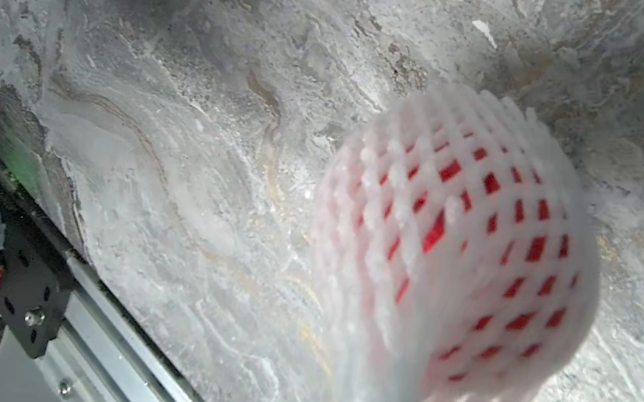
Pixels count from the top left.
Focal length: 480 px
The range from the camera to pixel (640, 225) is 0.159 metres.
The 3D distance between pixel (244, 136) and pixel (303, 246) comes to 0.063 metres.
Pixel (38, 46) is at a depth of 0.360 metres.
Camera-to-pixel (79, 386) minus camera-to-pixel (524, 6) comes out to 0.187 metres.
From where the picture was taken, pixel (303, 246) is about 0.245 metres away.
